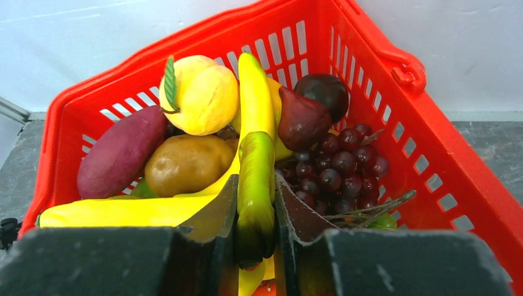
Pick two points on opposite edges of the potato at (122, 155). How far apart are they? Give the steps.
Actual span ≈ 4.8 cm
Opposite edges: (102, 135), (140, 172)
Span in pixels = √((140 - 102)² + (172 - 135)²) = 53 px
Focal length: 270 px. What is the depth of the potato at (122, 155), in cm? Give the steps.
Depth = focal length × actual span / span in pixels = 270 × 4.8 / 53 = 24.5 cm
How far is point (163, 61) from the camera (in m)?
0.272
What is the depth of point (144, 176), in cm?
26.4
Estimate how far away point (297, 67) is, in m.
0.325
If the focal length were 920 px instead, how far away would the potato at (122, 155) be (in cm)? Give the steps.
Depth = focal length × actual span / span in pixels = 920 × 4.8 / 53 = 83.3 cm
